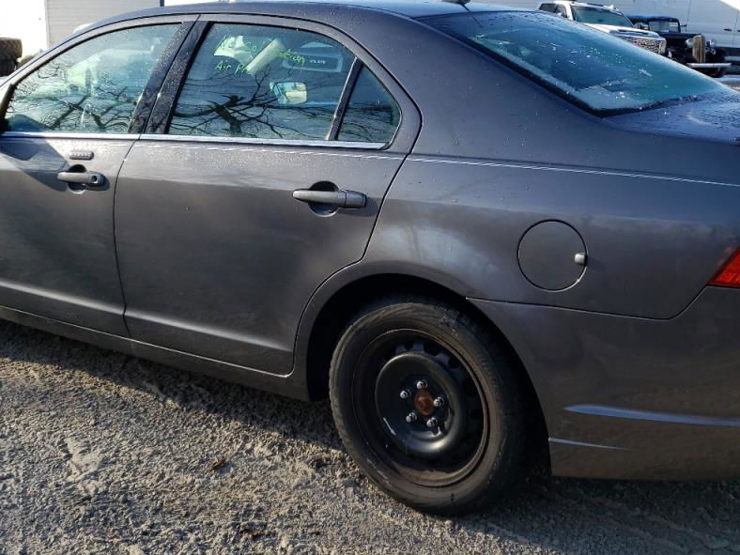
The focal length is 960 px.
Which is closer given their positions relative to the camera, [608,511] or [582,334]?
[582,334]

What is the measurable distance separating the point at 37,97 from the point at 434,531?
2.63 m

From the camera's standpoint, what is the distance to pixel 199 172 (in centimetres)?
347

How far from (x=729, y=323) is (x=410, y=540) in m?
1.20

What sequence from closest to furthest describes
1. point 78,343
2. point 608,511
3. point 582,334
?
point 582,334
point 608,511
point 78,343

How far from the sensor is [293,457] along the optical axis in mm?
3598

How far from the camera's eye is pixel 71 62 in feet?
13.7

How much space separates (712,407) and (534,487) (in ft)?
3.04

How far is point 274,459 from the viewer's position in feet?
11.8

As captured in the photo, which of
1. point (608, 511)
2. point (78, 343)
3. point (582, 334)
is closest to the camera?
point (582, 334)

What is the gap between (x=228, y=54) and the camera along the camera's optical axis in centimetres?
359

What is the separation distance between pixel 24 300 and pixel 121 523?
1449 mm

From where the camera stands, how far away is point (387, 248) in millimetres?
2987

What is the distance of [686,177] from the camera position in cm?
257

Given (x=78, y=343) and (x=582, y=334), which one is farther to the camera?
(x=78, y=343)

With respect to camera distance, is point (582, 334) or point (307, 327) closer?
point (582, 334)

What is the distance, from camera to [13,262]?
13.8ft

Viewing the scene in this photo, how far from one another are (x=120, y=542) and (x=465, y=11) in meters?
2.18

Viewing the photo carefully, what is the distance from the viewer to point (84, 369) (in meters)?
4.52

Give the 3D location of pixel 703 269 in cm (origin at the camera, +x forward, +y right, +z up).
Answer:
(251, 88, 2)

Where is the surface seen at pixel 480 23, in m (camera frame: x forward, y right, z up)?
(3.38, 0.40, 0.91)

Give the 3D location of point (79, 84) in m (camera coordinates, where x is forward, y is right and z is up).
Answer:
(4.10, -1.25, 0.83)

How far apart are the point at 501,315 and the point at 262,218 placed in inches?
37.5
